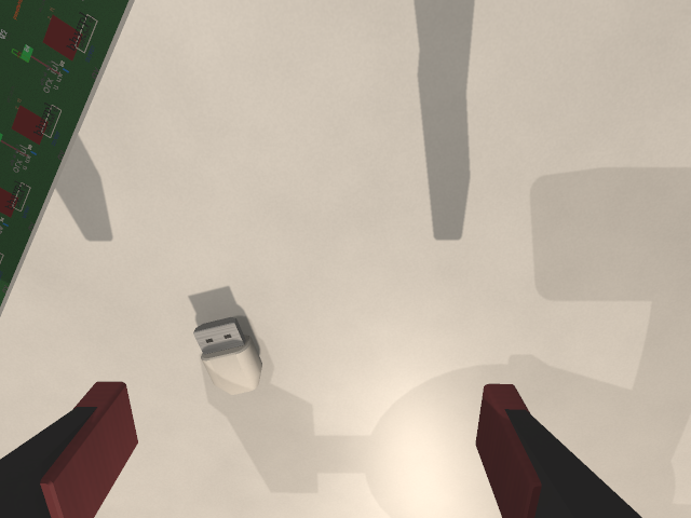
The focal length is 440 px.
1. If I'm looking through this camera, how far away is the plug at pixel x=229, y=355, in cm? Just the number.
13.8
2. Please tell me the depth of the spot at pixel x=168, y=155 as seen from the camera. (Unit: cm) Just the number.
12.3
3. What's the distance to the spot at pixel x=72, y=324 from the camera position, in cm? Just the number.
14.5
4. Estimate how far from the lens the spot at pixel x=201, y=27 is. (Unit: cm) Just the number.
11.0
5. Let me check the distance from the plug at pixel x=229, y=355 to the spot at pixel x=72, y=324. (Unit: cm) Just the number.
5.5
